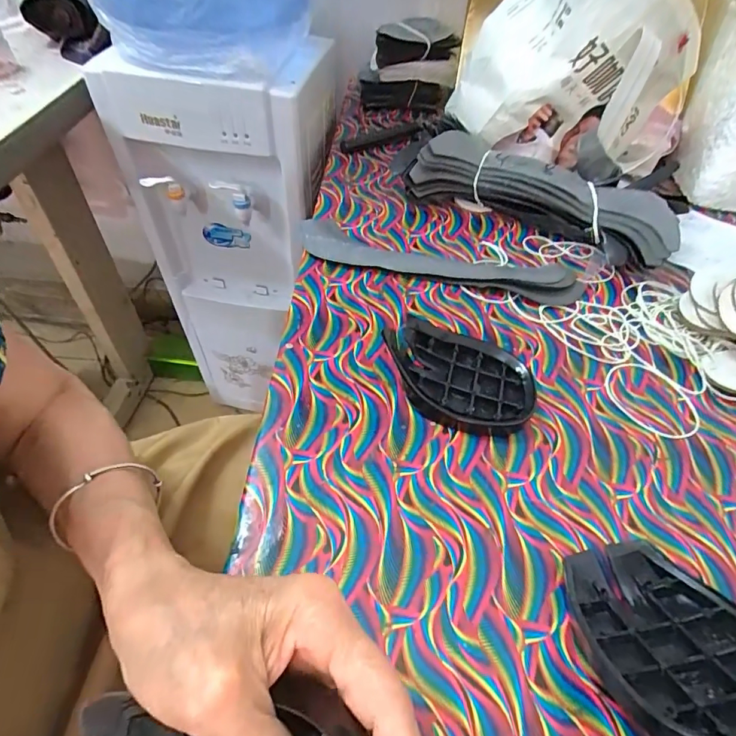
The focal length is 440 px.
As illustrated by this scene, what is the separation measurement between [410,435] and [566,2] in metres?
0.538

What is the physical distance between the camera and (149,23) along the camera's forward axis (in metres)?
0.524

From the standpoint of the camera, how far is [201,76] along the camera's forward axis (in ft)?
1.825

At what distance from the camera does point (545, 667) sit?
0.866ft

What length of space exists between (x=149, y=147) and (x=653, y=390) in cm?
71.2

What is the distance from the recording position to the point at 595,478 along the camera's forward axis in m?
0.344

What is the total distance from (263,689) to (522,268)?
45.2cm

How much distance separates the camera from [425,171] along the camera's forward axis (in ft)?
1.770

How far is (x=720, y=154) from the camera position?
0.595 m

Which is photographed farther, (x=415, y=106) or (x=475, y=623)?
(x=415, y=106)

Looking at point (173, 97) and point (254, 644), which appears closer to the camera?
point (254, 644)

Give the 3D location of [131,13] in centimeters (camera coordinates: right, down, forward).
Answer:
(-27.7, -41.5, 52.0)

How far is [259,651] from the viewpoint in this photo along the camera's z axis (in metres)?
0.164

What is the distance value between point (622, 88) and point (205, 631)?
2.057ft

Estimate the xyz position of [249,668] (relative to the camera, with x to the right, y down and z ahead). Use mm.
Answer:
(-42, 108, 159)

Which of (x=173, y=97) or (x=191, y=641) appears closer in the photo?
(x=191, y=641)

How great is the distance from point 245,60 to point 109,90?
0.198 metres

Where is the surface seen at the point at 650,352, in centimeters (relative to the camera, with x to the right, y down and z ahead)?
(27.7, -1.6, 43.6)

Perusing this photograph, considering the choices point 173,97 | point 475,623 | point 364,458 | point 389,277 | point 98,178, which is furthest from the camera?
point 98,178

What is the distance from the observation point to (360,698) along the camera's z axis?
6.09 inches

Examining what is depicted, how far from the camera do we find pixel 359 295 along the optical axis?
45.8cm

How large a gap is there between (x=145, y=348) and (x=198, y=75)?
0.809 metres

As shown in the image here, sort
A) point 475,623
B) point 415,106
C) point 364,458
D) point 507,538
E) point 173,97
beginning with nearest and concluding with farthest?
point 475,623, point 507,538, point 364,458, point 173,97, point 415,106
